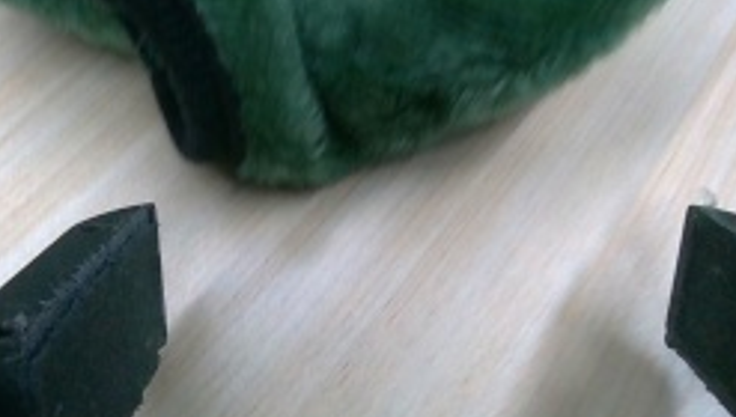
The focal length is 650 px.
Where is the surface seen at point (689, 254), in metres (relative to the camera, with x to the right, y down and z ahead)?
(0.042, 0.006, 0.085)

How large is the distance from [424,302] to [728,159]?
0.067m

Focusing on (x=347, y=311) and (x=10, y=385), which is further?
(x=347, y=311)

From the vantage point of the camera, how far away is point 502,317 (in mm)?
109

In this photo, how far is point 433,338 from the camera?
10.7cm

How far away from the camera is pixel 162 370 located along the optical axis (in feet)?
0.341

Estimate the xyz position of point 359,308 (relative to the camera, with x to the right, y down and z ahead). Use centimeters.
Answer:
(-0.2, 1.7, 10.9)

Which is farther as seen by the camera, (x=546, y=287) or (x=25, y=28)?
(x=25, y=28)

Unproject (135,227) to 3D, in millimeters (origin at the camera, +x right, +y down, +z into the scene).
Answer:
(-29, 2, 80)

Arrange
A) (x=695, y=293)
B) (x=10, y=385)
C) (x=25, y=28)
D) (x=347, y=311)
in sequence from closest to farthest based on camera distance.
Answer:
1. (x=10, y=385)
2. (x=695, y=293)
3. (x=347, y=311)
4. (x=25, y=28)

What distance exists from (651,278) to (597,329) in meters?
0.014

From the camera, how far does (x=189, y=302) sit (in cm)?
10.9

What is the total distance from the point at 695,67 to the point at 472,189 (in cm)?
5.8

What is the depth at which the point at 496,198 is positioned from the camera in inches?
4.70

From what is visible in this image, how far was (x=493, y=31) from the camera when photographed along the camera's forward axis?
9.9 centimetres

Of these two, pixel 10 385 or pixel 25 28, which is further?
pixel 25 28

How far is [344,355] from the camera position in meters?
0.106

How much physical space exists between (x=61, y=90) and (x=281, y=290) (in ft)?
0.206

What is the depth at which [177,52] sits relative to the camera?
0.310 feet

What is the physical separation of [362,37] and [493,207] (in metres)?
0.041

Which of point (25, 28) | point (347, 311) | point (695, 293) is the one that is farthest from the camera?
point (25, 28)

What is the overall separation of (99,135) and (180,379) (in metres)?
0.051

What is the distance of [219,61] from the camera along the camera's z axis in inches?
3.74
